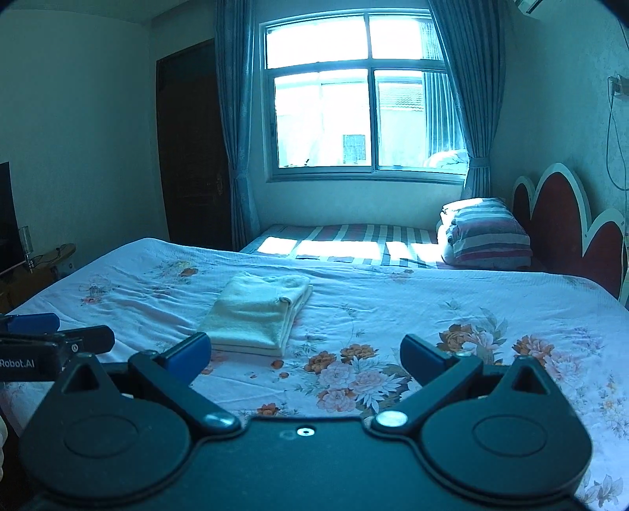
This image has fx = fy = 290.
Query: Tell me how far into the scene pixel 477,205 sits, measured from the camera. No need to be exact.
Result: 62 in
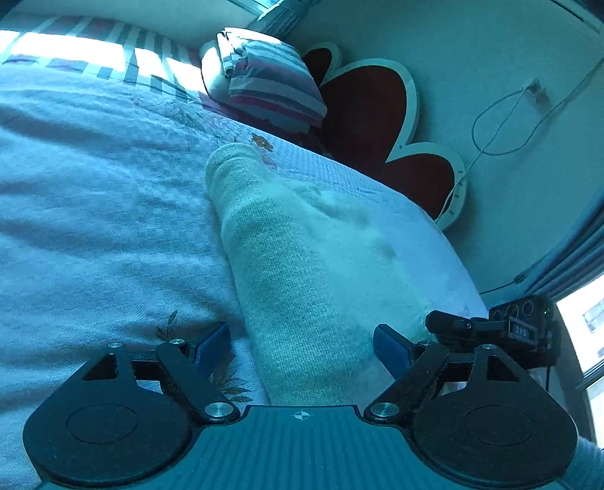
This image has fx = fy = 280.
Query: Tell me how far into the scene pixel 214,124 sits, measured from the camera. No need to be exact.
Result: 10 in
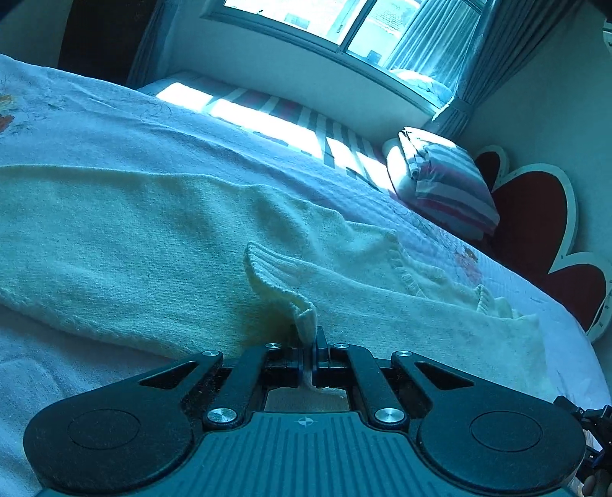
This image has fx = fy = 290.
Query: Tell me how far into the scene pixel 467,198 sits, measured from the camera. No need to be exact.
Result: 43 in
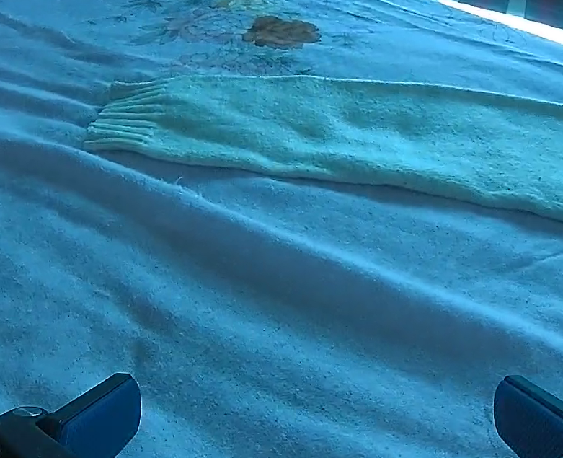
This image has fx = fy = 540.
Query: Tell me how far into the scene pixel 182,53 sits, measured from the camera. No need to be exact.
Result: 15 in
